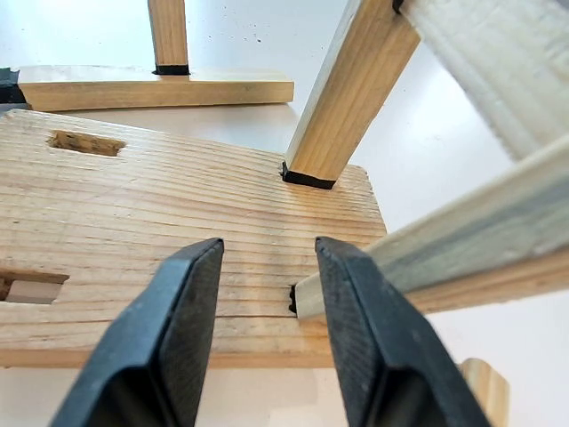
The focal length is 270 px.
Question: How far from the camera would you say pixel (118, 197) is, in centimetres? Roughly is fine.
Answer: Around 13 centimetres.

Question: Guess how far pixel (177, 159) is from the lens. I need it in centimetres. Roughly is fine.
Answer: I'd say 16 centimetres.

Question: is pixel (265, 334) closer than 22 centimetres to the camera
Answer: yep

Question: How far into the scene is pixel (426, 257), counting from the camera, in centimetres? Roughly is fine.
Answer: 7 centimetres or so.

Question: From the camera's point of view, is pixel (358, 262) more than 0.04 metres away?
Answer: yep

